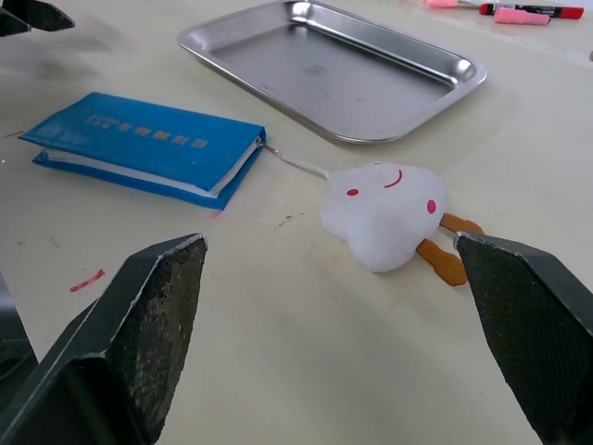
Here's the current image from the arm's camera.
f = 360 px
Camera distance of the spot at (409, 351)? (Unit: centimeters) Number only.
18.0
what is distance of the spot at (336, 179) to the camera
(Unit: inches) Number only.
9.1
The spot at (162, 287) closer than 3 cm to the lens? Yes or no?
No
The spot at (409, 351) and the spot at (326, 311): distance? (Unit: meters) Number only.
0.046
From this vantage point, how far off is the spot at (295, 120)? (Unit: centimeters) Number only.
32.5
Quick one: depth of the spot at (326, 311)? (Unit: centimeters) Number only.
19.8
